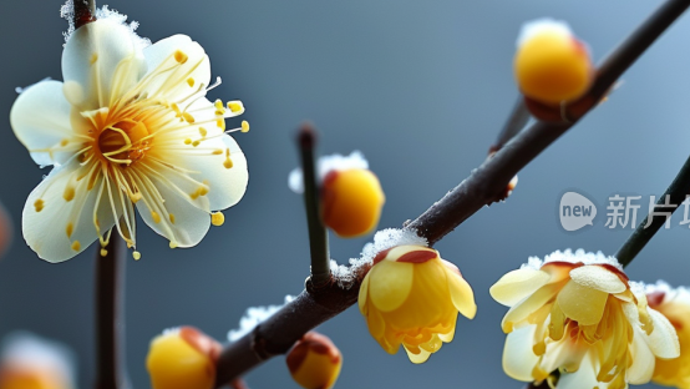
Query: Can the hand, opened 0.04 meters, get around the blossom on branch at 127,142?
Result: Yes.
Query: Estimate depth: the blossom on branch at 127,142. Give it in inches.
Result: 3.6 inches.
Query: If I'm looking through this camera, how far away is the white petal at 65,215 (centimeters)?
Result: 8.8 centimeters.
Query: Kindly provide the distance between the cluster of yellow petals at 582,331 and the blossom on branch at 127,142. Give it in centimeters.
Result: 5.1 centimeters.
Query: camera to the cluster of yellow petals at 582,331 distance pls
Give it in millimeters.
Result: 85 millimeters.
